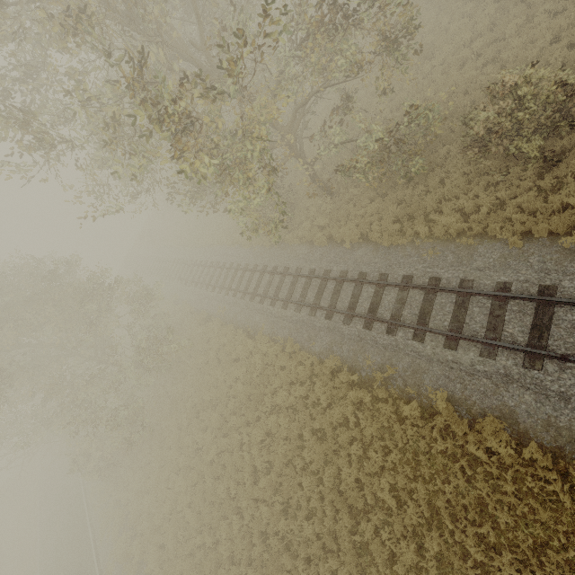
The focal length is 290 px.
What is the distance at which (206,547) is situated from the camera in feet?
45.2

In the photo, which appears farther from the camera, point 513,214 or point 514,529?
point 513,214

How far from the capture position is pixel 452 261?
1062cm

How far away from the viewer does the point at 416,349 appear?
33.2 feet

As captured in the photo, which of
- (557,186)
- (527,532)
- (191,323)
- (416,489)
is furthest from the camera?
(191,323)

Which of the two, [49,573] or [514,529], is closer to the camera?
[514,529]

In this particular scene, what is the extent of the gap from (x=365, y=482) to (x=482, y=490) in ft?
11.9

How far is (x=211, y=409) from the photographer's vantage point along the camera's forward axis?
56.4ft

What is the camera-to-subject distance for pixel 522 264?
29.8 ft

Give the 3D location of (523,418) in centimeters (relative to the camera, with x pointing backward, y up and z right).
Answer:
(-773, -351, 634)

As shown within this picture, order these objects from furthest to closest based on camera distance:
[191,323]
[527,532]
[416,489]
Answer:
[191,323] > [416,489] > [527,532]

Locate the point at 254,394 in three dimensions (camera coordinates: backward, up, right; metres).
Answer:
(-14.64, -5.47, -1.67)

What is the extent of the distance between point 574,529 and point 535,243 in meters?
7.64

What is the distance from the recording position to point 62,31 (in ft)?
20.3

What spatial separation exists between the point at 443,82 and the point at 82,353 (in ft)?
85.6

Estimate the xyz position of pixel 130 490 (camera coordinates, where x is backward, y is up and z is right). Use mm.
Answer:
(-19734, -13907, -10761)

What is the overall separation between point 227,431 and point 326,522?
22.0ft

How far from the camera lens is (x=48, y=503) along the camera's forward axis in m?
28.0

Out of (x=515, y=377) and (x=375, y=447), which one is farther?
(x=375, y=447)

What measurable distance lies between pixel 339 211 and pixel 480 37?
11.0 meters

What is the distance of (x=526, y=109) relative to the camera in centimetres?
838

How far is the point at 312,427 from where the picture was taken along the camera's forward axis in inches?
488
